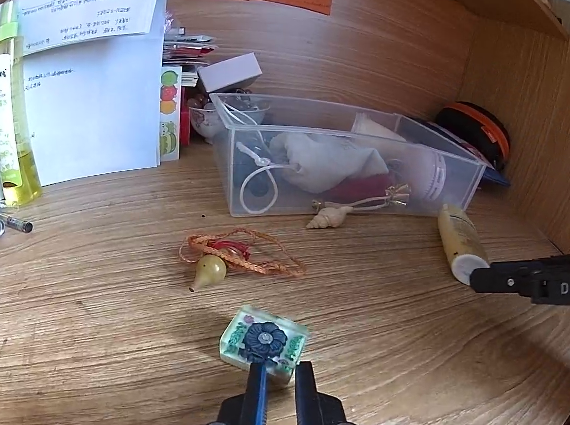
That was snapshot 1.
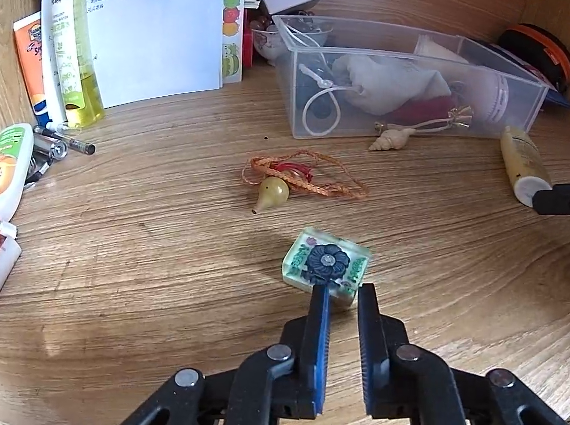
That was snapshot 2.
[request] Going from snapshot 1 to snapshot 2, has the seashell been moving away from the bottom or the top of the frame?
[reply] the bottom
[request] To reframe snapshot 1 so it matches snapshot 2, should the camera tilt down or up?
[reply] down
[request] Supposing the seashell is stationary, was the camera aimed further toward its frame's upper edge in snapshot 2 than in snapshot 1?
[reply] no
